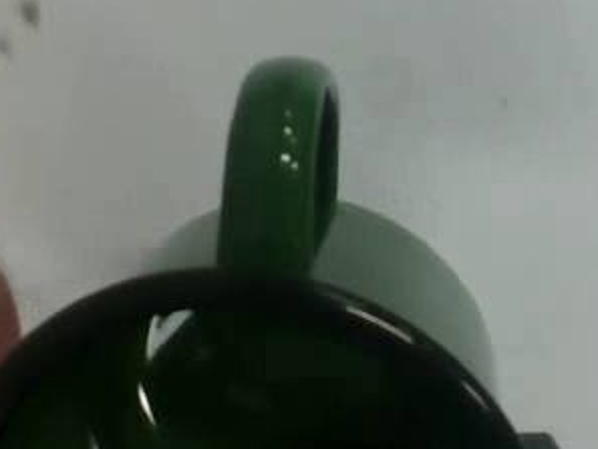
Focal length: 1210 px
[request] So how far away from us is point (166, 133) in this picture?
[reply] 33.0 centimeters.
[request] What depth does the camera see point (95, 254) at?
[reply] 33.4 centimeters.
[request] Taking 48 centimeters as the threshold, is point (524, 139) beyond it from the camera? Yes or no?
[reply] No.
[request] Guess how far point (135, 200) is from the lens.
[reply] 33.2 centimeters.
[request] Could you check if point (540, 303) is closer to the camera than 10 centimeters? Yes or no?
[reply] No.
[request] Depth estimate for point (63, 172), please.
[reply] 33.4 centimeters.
